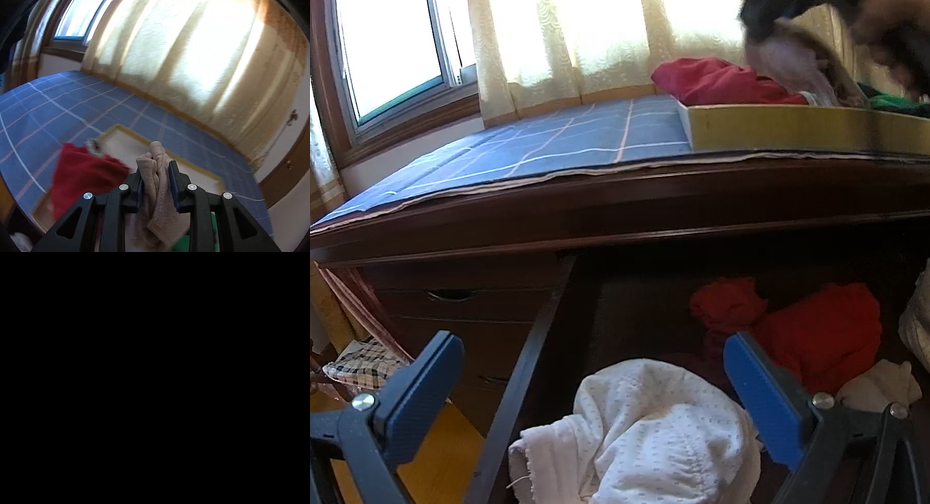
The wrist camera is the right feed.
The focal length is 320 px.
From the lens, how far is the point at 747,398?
89 mm

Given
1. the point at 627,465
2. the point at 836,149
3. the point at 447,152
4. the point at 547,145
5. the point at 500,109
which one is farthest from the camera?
the point at 500,109

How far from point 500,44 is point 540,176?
655 mm

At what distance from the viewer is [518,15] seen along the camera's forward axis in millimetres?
565

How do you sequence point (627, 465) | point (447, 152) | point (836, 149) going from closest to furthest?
point (627, 465), point (836, 149), point (447, 152)

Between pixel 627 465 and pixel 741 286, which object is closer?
pixel 627 465

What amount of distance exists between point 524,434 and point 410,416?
0.070 meters

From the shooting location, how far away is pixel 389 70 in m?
0.761

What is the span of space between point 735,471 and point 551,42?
797 millimetres

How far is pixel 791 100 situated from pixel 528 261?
0.253 meters

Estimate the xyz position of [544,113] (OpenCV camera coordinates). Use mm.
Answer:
(-187, -351, 723)

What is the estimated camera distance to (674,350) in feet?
0.828

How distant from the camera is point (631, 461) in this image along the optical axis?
106 mm

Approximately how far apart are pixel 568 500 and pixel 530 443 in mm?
34

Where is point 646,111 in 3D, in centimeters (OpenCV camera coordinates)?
(4.2, -20.7, 43.4)

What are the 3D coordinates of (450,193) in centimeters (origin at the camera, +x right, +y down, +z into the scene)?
(-13.1, -4.5, 21.7)

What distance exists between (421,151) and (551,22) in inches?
22.60

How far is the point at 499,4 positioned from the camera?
543mm

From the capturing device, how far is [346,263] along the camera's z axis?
277mm

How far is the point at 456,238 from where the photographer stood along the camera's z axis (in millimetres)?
238

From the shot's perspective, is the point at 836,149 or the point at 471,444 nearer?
the point at 836,149

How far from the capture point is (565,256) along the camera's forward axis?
254mm

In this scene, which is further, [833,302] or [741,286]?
[741,286]
